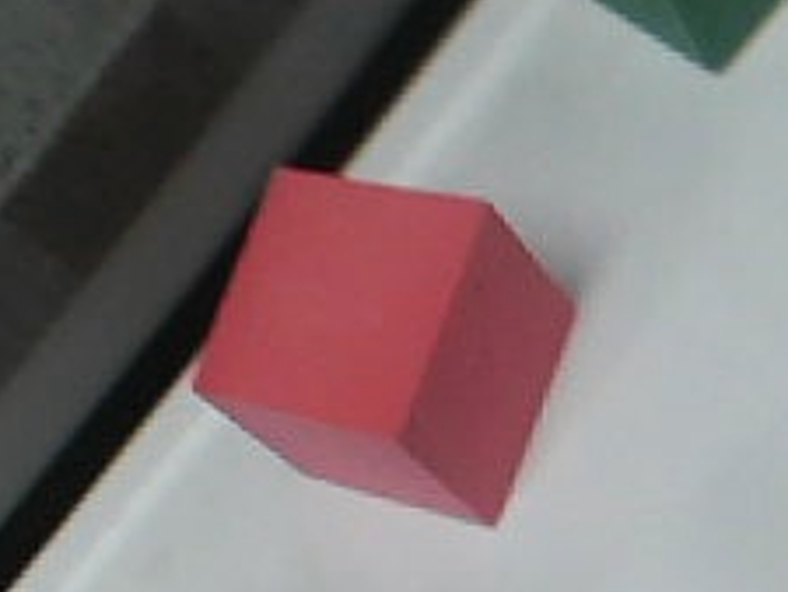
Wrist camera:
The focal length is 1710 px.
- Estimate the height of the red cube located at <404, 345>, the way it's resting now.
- It stands 59mm high.
